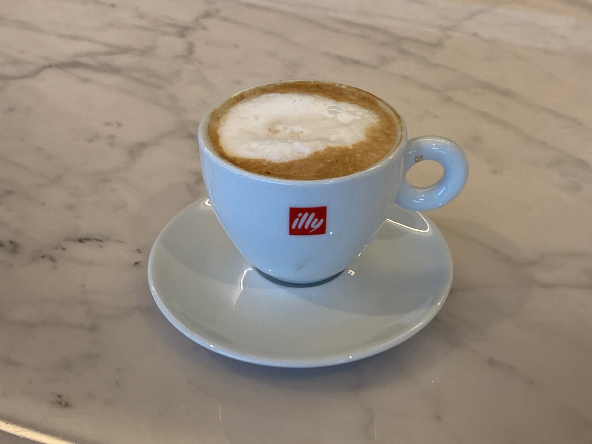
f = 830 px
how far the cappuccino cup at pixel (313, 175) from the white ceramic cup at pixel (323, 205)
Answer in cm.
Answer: 1.4 cm
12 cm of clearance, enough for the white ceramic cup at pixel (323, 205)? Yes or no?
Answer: Yes
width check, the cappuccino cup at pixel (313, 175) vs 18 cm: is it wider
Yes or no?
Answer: No
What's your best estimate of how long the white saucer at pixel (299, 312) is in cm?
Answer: 14.0 cm
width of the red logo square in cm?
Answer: 1.6 cm
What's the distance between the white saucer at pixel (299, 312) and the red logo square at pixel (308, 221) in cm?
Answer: 4.7 cm
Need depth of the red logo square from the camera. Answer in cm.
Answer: 36.4 cm
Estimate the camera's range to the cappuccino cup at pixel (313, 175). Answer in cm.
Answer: 36.3 cm
